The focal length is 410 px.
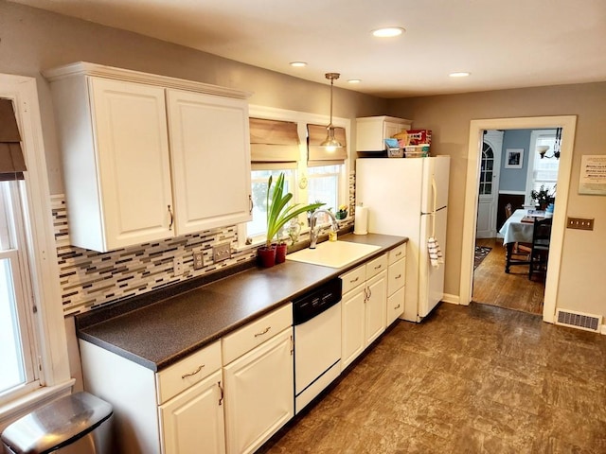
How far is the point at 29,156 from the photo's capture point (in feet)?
5.56

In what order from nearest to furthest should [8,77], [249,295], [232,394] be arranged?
1. [8,77]
2. [232,394]
3. [249,295]

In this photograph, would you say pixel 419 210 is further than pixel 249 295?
Yes

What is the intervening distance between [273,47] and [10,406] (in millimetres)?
2147

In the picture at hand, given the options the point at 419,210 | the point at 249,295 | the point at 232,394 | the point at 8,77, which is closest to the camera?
the point at 8,77

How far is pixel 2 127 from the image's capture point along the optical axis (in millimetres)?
1577

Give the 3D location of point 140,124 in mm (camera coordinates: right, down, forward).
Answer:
(-709, -448, 1783)

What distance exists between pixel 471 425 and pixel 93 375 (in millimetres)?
2172

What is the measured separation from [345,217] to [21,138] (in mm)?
2747

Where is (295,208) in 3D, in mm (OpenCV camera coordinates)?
(-59, -153, 3383)

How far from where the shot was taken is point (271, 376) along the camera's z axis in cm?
224

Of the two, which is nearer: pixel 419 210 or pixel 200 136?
pixel 200 136

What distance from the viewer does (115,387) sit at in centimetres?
180

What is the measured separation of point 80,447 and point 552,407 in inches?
109

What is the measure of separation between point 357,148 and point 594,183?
212 cm

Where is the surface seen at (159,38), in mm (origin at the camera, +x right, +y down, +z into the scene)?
(-751, -989, 2139)

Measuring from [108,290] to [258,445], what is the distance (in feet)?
3.76

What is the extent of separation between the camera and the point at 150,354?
1.67m

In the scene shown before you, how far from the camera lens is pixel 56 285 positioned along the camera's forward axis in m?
1.82

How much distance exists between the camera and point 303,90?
329 centimetres

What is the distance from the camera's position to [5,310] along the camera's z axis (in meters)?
1.75

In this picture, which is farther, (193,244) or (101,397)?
(193,244)

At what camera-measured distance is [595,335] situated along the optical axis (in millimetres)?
3752
